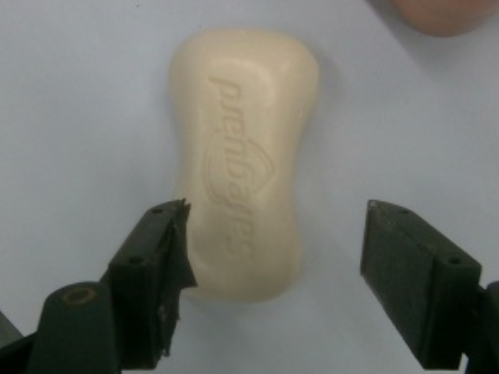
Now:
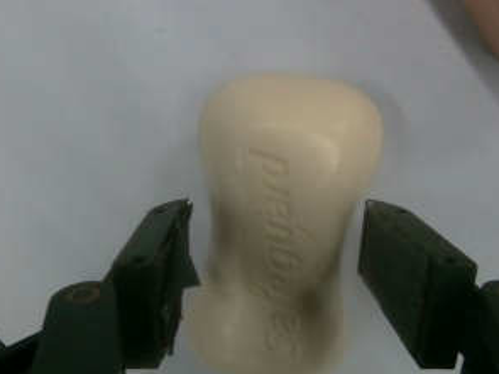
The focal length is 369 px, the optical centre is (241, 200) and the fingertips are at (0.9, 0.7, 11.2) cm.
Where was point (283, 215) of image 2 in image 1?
[238, 131]
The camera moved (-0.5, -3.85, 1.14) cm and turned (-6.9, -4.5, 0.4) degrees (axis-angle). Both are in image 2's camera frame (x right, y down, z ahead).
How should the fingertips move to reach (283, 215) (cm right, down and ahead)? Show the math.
In image 1: (238, 131)
Lens distortion: small
With the camera's turn undone = (238, 131) rotated by (6.9, 4.5, -0.4) degrees = (267, 83)
Parallax in y = 83 - 215 = -132 px
Pixels from centre = 83 - 200 = -117 px
Depth = (focal length * move down - pixels from centre * move ahead) / parallax = (369 * (-3.85) - (-117) * 1.14) / (-132) = (-1420.65 - (-133.38)) / (-132) = -1287.27 / (-132) = 9.8 cm
Right of the camera = (x - centre x) * depth / focal length = (283 - 241) * 9.8 / 369 = 1.1 cm
Down from the camera = (y - centre y) * depth / focal length = (215 - 200) * 9.8 / 369 = 0.4 cm
Offset = (right, down, depth) - fingertips = (1.1, 0.4, 9.8) - (0.9, 0.7, 11.2) = (0.2, -0.3, -1.4) cm
Between the fingers? yes
